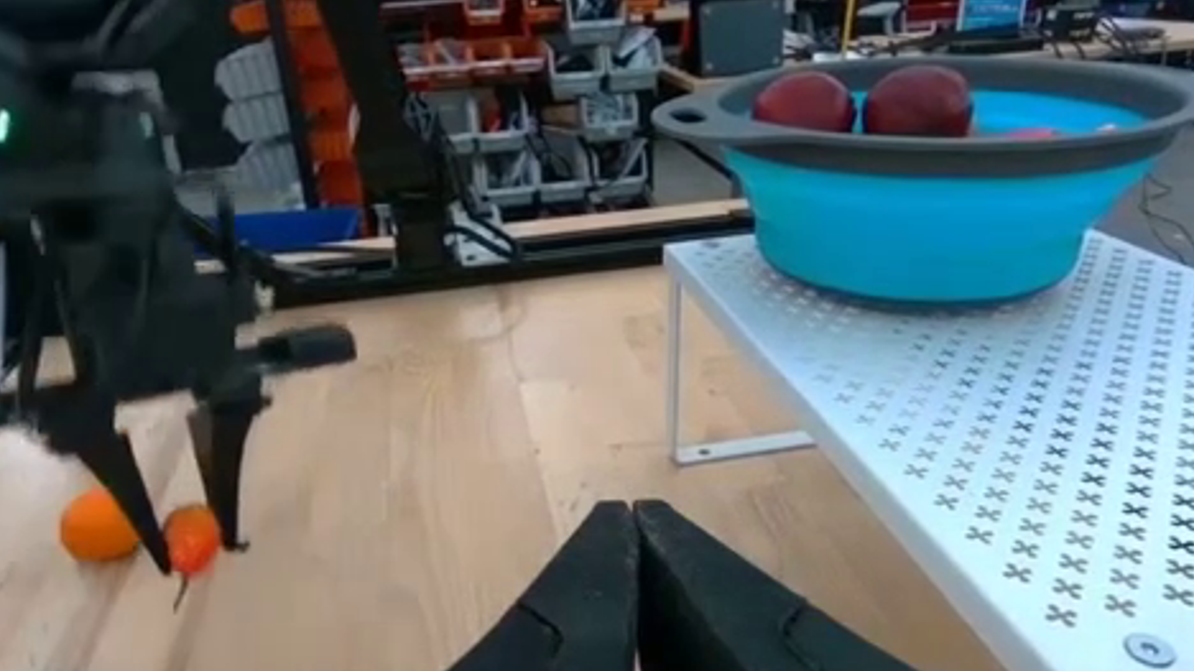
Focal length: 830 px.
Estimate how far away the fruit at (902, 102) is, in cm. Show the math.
Physical size: about 4.4 cm
Endpoints: (866, 102), (970, 102)
Size in the image = 970 - 866 = 104 px
Distance from the camera = focal length * physical size / size in the image = 830 * 4.4 / 104 = 35.1 cm
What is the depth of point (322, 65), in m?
2.61
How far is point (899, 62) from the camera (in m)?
0.44
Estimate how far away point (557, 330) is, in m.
0.70
